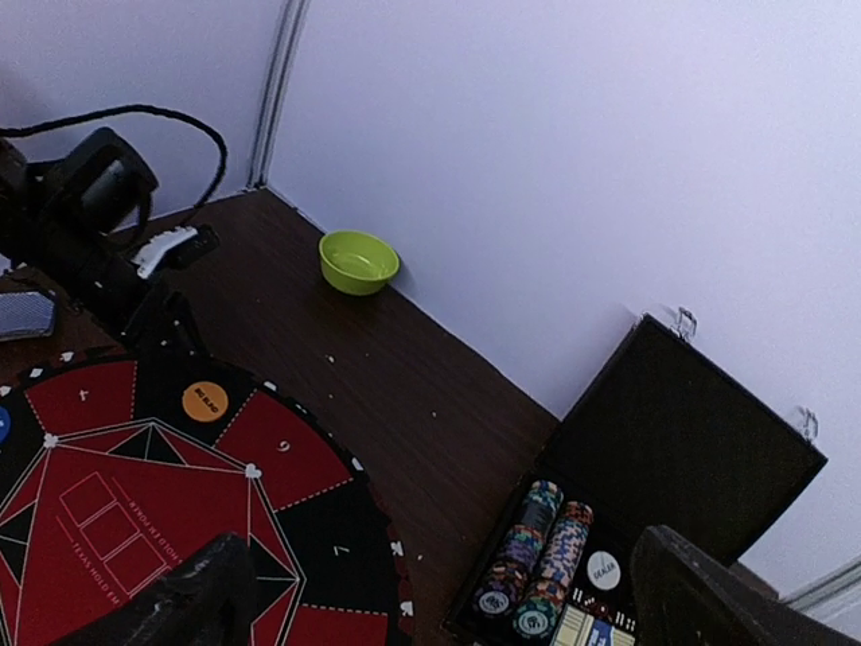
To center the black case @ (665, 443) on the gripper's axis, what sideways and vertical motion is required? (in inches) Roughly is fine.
right by 10, then down by 8

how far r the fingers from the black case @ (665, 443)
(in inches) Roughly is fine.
17

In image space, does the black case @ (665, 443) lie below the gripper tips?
no

